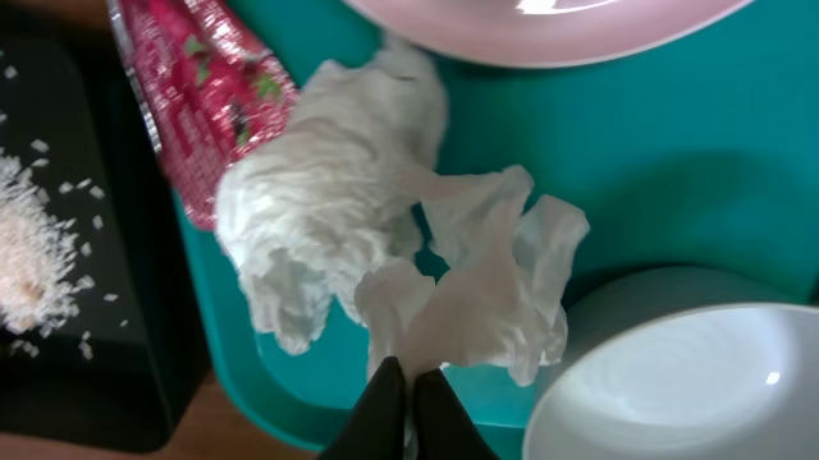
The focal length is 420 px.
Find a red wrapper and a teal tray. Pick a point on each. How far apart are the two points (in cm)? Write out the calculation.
Red wrapper: at (214, 90), depth ≈ 13.9 cm
Teal tray: at (663, 136), depth ≈ 14.0 cm
Difference in the image plane ≈ 15.3 cm
Depth difference = 14.0 - 13.9 = 0.1 cm
Straight-line distance = √(difference in the image plane² + depth difference²) = √(15.3² + 0.1²) = 15.3 cm
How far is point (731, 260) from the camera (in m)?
0.152
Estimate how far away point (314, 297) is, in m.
0.147
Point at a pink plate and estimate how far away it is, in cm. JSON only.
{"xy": [502, 32], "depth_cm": 12.1}
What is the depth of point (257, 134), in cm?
14.6
